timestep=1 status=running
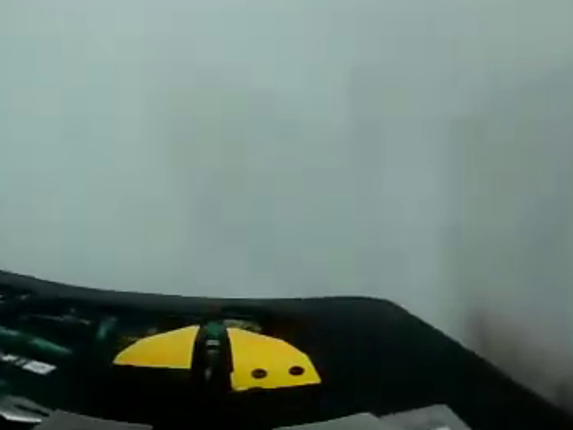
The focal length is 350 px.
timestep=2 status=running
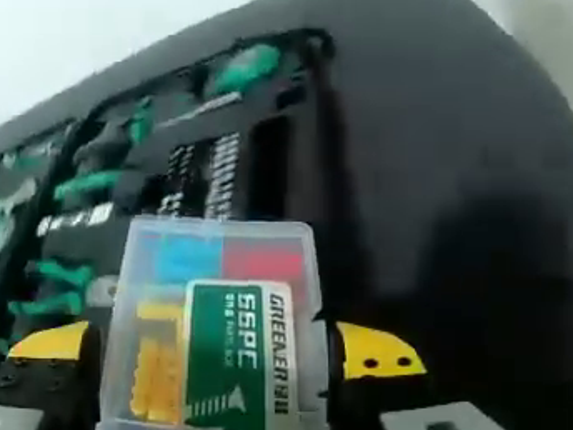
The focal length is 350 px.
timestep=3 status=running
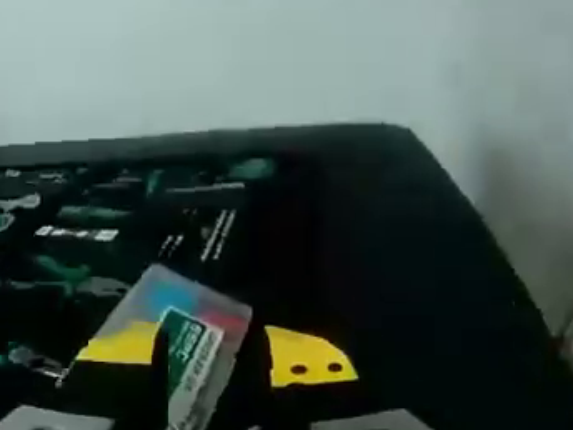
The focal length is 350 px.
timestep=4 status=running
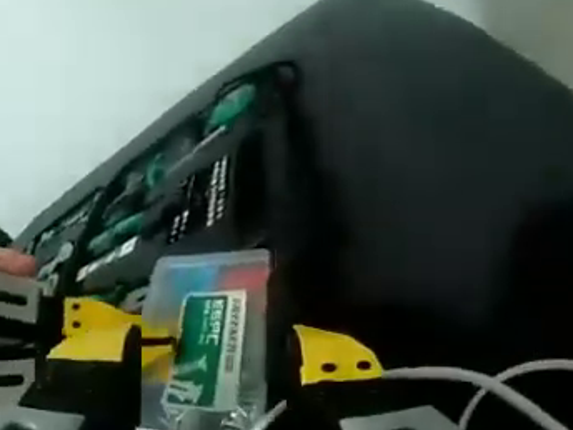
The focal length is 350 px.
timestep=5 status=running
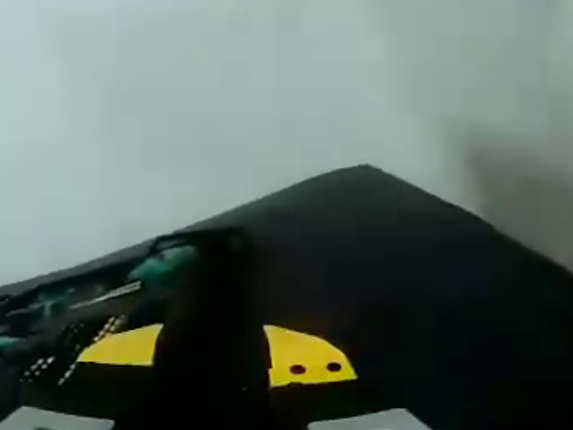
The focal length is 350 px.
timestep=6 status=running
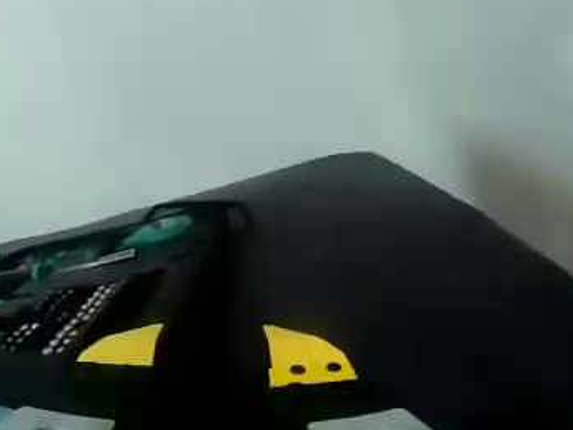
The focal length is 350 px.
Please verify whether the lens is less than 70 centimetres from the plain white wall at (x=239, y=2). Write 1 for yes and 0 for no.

1

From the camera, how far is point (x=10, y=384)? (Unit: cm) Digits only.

10.6

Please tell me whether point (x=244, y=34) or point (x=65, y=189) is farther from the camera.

point (x=65, y=189)

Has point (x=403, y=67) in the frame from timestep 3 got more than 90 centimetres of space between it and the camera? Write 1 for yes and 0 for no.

0

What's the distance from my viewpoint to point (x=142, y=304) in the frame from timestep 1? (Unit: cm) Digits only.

44.9

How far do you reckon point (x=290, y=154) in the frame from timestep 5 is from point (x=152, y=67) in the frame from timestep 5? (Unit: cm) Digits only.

27.3

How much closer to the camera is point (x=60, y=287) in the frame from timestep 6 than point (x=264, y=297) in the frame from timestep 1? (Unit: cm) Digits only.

41.4

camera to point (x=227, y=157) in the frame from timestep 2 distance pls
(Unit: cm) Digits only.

23.7

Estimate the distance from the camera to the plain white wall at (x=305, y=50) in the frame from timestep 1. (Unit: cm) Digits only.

63.4

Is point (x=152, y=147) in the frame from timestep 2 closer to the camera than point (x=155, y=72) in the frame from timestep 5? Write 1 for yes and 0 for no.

1

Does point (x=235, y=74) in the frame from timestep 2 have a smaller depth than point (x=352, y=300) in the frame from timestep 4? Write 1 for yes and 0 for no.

0

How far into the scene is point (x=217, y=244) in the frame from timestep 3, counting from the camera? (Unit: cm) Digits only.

28.2

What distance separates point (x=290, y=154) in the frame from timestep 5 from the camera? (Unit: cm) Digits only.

56.6

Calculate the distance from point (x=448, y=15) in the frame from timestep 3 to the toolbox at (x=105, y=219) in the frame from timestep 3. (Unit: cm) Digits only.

65.4

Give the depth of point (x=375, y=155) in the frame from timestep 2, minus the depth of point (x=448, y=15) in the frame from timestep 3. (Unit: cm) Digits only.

-33.1

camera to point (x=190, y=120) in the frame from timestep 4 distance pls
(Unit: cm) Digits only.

42.7

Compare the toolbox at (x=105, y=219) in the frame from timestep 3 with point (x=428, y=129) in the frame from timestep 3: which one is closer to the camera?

toolbox at (x=105, y=219) in the frame from timestep 3

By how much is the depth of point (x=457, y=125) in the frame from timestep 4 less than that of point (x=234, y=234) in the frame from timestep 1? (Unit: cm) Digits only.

43.5

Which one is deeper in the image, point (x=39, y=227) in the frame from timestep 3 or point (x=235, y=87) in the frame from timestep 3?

point (x=235, y=87) in the frame from timestep 3

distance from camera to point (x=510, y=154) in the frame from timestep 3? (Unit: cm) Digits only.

66.0

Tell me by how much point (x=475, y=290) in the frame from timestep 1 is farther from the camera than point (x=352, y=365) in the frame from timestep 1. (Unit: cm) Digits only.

36.1

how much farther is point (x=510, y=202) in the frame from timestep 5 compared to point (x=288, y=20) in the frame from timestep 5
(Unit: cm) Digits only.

11.0

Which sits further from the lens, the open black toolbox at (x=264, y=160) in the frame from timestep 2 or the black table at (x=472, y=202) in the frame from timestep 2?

open black toolbox

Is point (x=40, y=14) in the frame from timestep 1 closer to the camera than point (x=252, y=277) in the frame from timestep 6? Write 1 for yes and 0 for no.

0

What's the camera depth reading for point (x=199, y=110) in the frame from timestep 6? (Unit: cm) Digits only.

53.2

